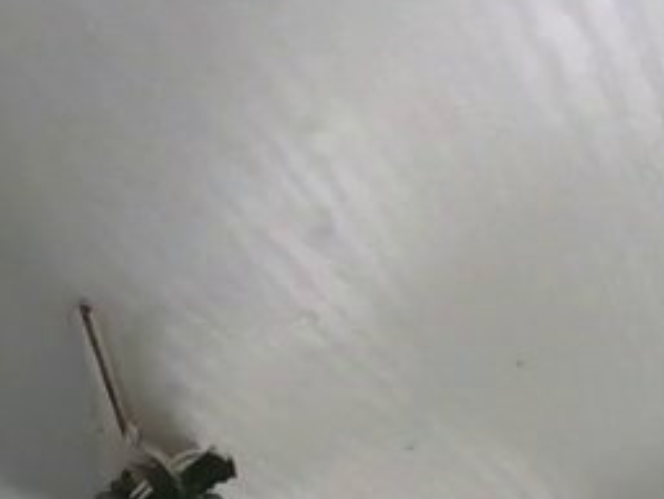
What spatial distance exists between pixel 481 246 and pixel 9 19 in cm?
6.4

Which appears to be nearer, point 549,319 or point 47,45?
point 47,45

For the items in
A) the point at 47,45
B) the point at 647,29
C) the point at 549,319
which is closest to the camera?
the point at 47,45

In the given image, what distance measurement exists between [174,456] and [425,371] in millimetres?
37

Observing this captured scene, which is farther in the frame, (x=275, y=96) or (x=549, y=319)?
(x=549, y=319)

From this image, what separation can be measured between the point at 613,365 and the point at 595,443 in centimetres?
1.9

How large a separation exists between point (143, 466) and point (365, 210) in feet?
0.16

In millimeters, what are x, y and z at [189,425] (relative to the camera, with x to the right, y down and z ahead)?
(-19, 24, 135)

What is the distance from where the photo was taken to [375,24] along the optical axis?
0.10 m

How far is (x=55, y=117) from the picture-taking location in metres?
0.10

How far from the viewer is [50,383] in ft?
0.40

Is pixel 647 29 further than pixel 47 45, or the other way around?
pixel 647 29

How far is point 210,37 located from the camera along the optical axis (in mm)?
99

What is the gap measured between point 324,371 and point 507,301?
0.03 meters

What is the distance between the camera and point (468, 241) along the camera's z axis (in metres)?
0.13

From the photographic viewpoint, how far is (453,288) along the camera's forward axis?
0.13 m

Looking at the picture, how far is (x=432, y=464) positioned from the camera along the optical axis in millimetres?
157

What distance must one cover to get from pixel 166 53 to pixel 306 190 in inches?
0.94

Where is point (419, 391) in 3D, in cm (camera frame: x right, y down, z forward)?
(1.2, 2.0, 14.4)

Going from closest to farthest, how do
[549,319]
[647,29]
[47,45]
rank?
[47,45], [647,29], [549,319]

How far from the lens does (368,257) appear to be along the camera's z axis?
0.409ft

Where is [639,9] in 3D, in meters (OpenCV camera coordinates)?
(0.031, -0.024, 0.114)

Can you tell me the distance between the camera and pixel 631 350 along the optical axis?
0.501 feet
